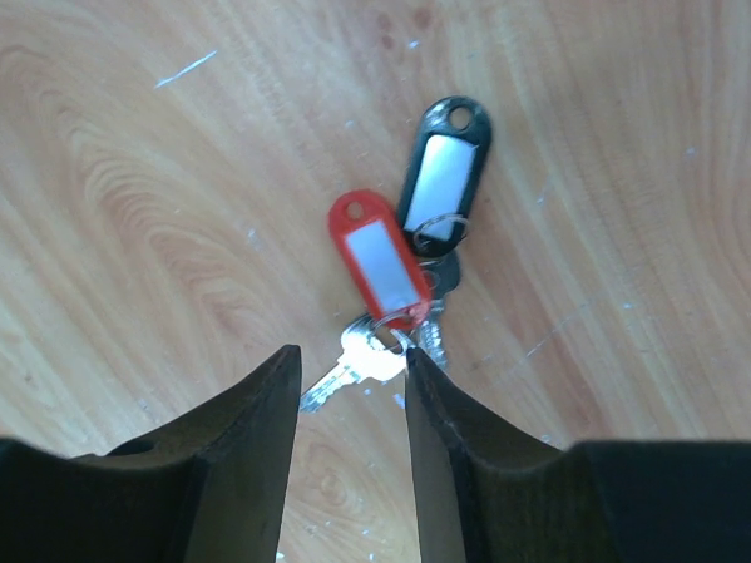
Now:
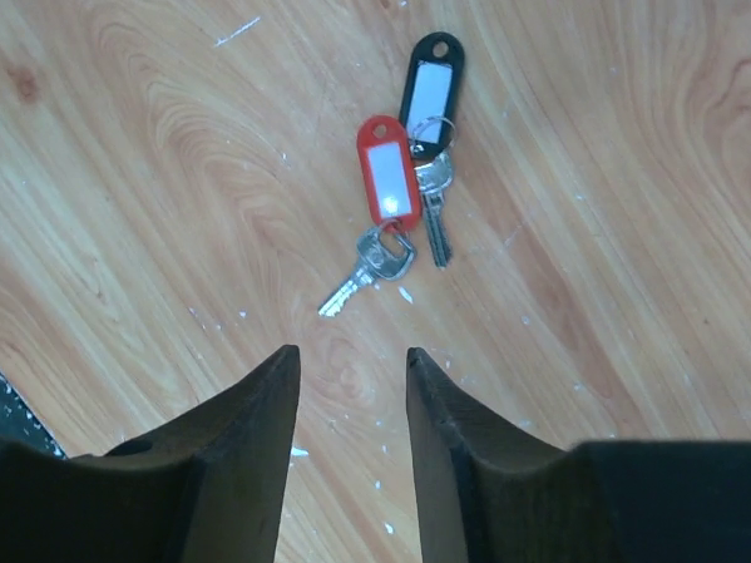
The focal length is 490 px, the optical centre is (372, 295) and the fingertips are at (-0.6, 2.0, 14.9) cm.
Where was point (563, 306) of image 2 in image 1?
[592, 425]
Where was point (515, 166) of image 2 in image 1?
[549, 263]
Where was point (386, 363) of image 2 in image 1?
[376, 471]
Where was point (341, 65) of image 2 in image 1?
[327, 123]
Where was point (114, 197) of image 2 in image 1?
[36, 267]
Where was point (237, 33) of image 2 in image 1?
[186, 71]
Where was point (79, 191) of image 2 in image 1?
out of view
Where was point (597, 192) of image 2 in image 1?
[650, 301]
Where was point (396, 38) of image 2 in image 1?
[402, 90]
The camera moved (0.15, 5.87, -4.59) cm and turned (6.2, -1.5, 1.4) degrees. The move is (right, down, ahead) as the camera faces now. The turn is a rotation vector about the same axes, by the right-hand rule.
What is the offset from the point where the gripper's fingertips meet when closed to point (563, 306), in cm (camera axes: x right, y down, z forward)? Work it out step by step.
In image 1: (592, 425)
Lens distortion: small
With the camera's turn undone = (592, 425) rotated by (-6.2, 1.5, -1.4) degrees = (620, 480)
Disparity in y = 480 - 306 = 174 px
Pixels from centre = 480 - 295 = 185 px
Depth = (focal length · move down - pixels from centre · move ahead) / disparity = (490 · 5.87 - 185 · (-4.59)) / 174 = (2876.3 - (-849.15)) / 174 = 3725.45 / 174 = 21.4 cm
Right of the camera = (x - centre x) · depth / focal length = (563 - 372) · 21.4 / 490 = 8.3 cm
Down from the camera = (y - centre y) · depth / focal length = (306 - 295) · 21.4 / 490 = 0.5 cm
Offset = (right, down, depth) - fingertips = (8.3, 0.5, 21.4) - (-0.6, 2.0, 14.9) = (8.9, -1.5, 6.5) cm
Between the fingers? no
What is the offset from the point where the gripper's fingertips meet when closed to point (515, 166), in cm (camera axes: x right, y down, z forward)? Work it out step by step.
In image 1: (549, 263)
Lens distortion: small
With the camera's turn undone = (549, 263) rotated by (-6.2, 1.5, -1.4) degrees = (563, 312)
Disparity in y = 312 - 166 = 146 px
Pixels from centre = 312 - 295 = 17 px
Depth = (focal length · move down - pixels from centre · move ahead) / disparity = (490 · 5.87 - 17 · (-4.59)) / 146 = (2876.3 - (-78.03)) / 146 = 2954.33 / 146 = 20.2 cm
Right of the camera = (x - centre x) · depth / focal length = (515 - 372) · 20.2 / 490 = 5.9 cm
Down from the camera = (y - centre y) · depth / focal length = (166 - 295) · 20.2 / 490 = -5.3 cm
Offset = (right, down, depth) - fingertips = (5.9, -5.3, 20.2) - (-0.6, 2.0, 14.9) = (6.5, -7.3, 5.3) cm
Between the fingers? no
